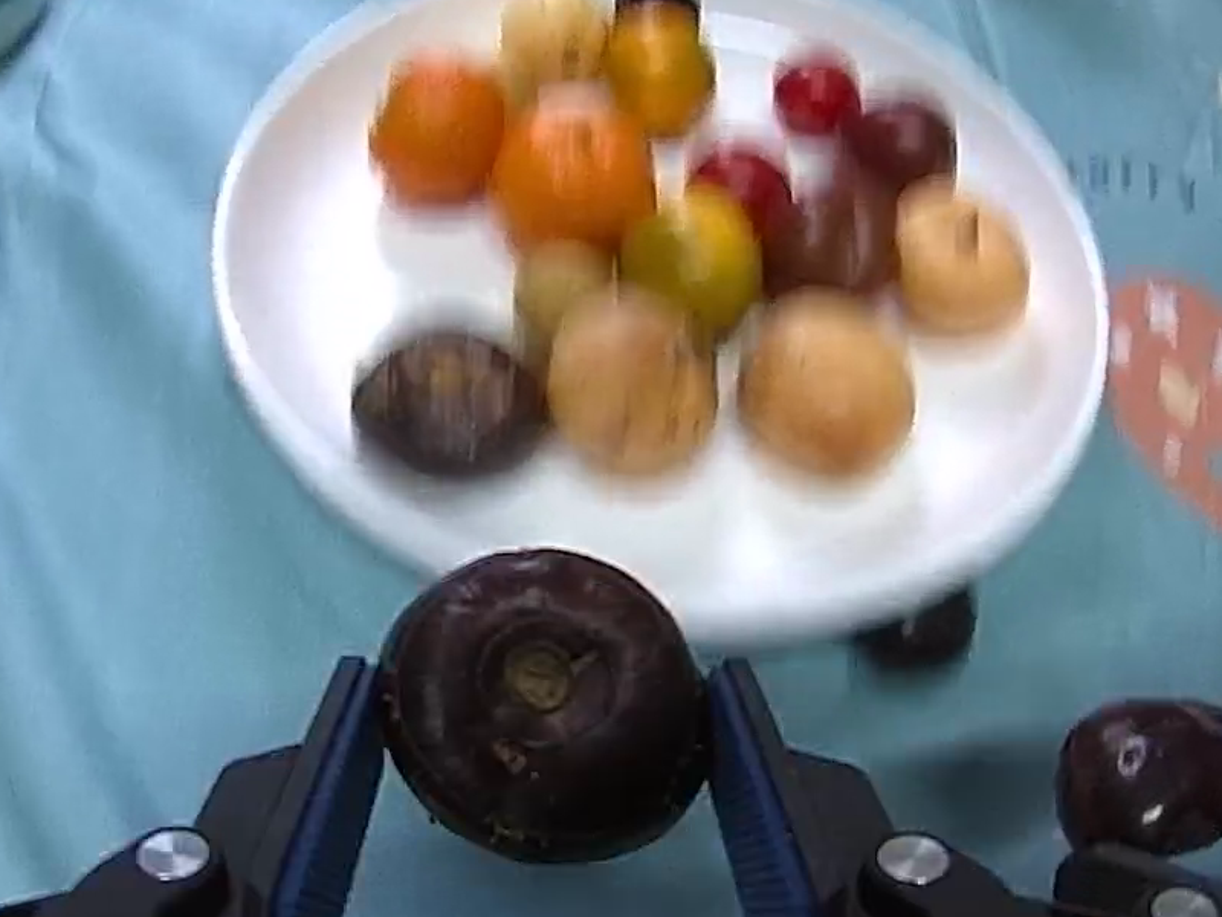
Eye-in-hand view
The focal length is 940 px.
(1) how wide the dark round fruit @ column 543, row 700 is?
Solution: Roughly 4.1 cm.
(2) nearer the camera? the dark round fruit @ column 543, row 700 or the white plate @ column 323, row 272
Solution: The dark round fruit.
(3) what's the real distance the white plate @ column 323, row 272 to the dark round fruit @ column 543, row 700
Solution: Roughly 18.0 cm.
